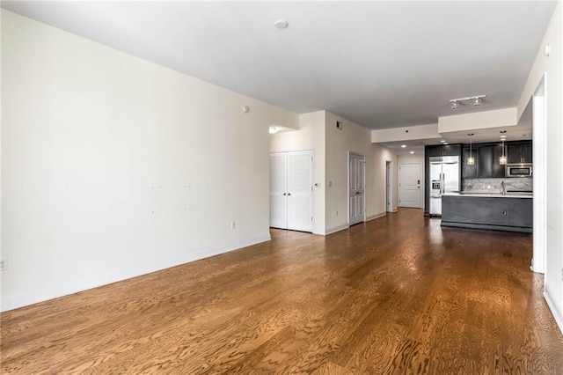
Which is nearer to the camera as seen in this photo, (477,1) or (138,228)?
(477,1)

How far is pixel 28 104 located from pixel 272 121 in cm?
396

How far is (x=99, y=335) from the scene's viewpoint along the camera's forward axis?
2301 mm

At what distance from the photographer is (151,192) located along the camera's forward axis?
386cm

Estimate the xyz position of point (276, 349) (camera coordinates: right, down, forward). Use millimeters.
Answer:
(-36, 1192, 2086)

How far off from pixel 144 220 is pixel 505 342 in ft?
12.9

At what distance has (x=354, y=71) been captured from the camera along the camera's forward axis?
4039 millimetres

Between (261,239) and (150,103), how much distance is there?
316 cm

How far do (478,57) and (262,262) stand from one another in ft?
13.1

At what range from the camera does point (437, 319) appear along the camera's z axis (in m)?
2.50

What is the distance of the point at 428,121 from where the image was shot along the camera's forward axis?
7484 mm

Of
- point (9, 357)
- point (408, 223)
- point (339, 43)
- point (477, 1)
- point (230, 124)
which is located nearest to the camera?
point (9, 357)

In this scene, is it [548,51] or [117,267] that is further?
[117,267]

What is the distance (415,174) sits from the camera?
12070mm

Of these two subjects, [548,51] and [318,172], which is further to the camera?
[318,172]

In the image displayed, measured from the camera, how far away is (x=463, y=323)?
2.43 metres

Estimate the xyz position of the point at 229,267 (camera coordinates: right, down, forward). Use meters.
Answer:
(-0.75, 1.14, 4.08)

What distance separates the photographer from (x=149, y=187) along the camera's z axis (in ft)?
12.6

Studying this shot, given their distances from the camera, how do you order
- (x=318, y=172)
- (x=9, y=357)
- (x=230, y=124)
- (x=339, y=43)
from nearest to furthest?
(x=9, y=357), (x=339, y=43), (x=230, y=124), (x=318, y=172)

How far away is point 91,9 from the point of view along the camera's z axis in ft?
8.61

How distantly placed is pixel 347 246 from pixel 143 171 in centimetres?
366

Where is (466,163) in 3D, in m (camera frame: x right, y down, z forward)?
(5.87, -0.77, 9.01)

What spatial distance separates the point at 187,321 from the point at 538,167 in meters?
4.62
